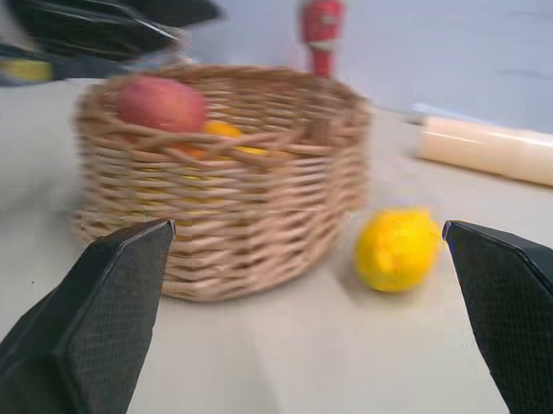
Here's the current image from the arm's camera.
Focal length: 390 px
distance from camera to the point at <98, 137>? Round it. Write numbers in words. eight inches
distance camera the point at <284, 287>
Round it. Write numbers in words. ten inches
Which has the lower depth value, the point at <335, 174> or the point at <510, 381>? the point at <510, 381>
Could you work out the distance between the point at <283, 143> and the lemon at <398, 250>? Round it. Write numbers in words. four inches
